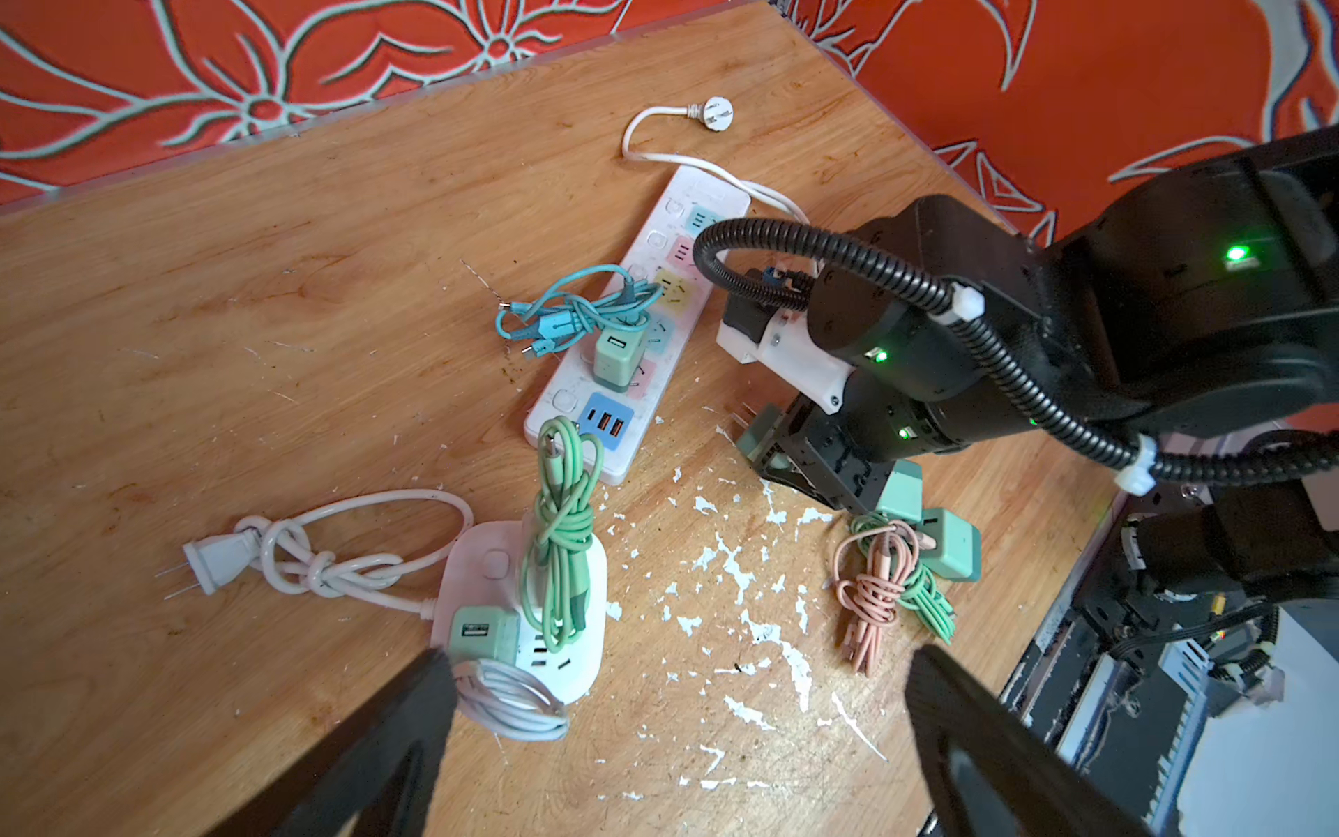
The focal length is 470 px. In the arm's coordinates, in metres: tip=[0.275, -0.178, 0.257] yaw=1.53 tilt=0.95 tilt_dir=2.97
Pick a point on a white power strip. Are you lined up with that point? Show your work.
White power strip: at (699, 199)
Where the gripper would land if lowered straight down: (606, 666)
Gap right in the picture ≈ 0.062 m
Gap up in the picture ≈ 0.371 m
Picture right, in the arm's axes = (cos(yaw), sin(yaw)) = (cos(1.53), sin(1.53)) = (0.041, 0.999)
Picture up, in the arm's axes = (-sin(yaw), cos(yaw)) = (-0.999, 0.041)
Move = gap right × picture right + gap up × picture up = 0.062 × (0.041, 0.999) + 0.371 × (-0.999, 0.041) = (-0.368, 0.077) m
Goal = tip + move = (0.275, -0.178) + (-0.368, 0.077) = (-0.093, -0.101) m
Length of the move = √((-0.368)² + 0.077²) = 0.376 m
Lined up (within 0.02 m)? 0.376 ≥ 0.02, so no
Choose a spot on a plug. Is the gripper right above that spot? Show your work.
Plug: at (220, 556)
Where the gripper would land if lowered straight down: (606, 666)
Gap right in the picture ≈ -0.225 m
Gap up in the picture ≈ 0.054 m
Picture right, in the arm's axes = (cos(yaw), sin(yaw)) = (cos(1.53), sin(1.53)) = (0.041, 0.999)
Picture up, in the arm's axes = (-sin(yaw), cos(yaw)) = (-0.999, 0.041)
Move = gap right × picture right + gap up × picture up = -0.225 × (0.041, 0.999) + 0.054 × (-0.999, 0.041) = (-0.063, -0.223) m
Goal = tip + move = (0.275, -0.178) + (-0.063, -0.223) = (0.212, -0.401) m
Length of the move = √((-0.063)² + (-0.223)²) = 0.232 m
Lined up (within 0.02 m)? 0.232 ≥ 0.02, so no
